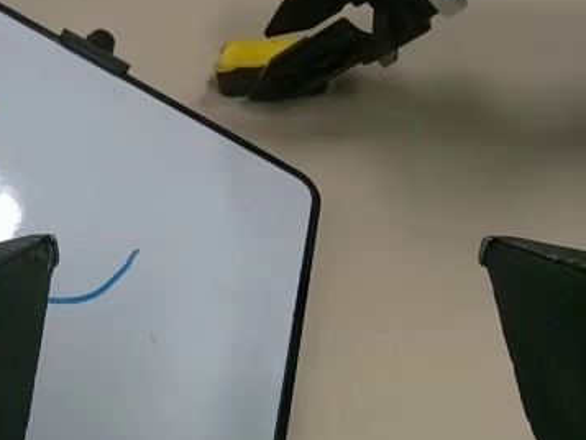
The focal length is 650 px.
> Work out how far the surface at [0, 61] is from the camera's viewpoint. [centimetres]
26.3 cm.
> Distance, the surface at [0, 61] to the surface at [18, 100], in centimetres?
2.1 cm.
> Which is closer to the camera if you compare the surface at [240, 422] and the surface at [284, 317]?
The surface at [240, 422].
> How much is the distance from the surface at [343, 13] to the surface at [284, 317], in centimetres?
24.7 cm.
